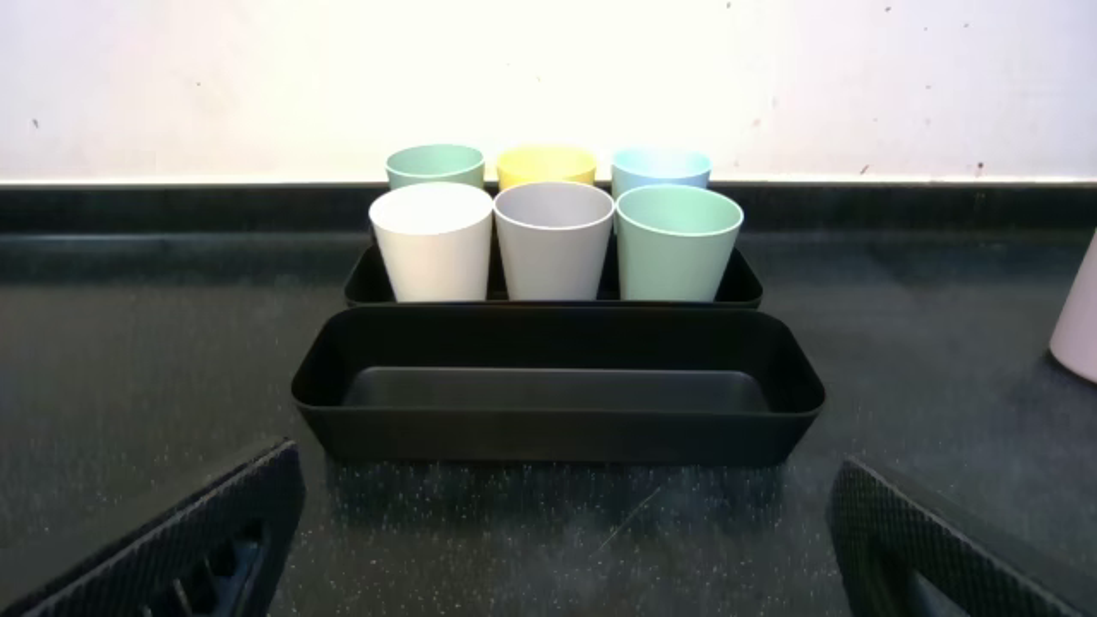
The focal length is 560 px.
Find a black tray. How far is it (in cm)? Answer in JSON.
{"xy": [497, 383], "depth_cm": 34.0}
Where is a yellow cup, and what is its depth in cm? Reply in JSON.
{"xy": [532, 163], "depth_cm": 44.5}
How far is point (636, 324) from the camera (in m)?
0.333
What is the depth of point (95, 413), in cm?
32.5
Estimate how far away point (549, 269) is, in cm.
35.3
